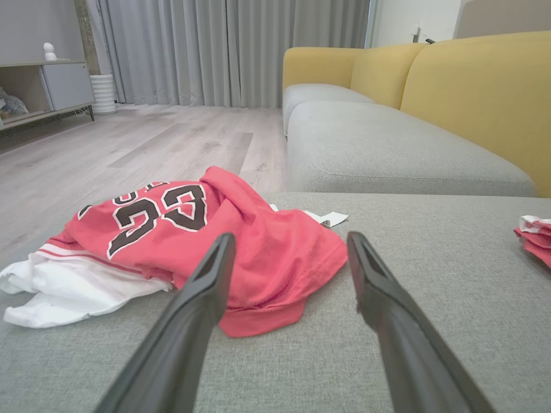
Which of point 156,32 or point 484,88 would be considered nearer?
point 484,88

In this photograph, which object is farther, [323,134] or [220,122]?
[220,122]

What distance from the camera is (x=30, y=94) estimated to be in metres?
2.063

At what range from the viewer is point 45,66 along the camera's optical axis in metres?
2.015

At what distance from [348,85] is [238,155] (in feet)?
4.782

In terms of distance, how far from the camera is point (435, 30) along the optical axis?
1.726m

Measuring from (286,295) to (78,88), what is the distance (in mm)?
2867

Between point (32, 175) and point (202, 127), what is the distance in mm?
1307

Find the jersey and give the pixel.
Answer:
(243,246)

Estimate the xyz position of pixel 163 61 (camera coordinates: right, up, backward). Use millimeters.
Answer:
(-1283, 1681, -3337)

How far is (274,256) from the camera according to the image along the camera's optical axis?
0.231 m

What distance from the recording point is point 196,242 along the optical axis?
20.4 centimetres

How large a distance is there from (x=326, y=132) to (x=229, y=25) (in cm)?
300.6

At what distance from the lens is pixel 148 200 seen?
0.282 meters

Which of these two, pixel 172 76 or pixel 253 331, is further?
pixel 172 76

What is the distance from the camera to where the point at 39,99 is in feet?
6.820

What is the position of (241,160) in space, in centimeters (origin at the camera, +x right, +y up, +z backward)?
(-20.1, 27.7, -171.3)

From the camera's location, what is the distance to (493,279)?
0.229 meters
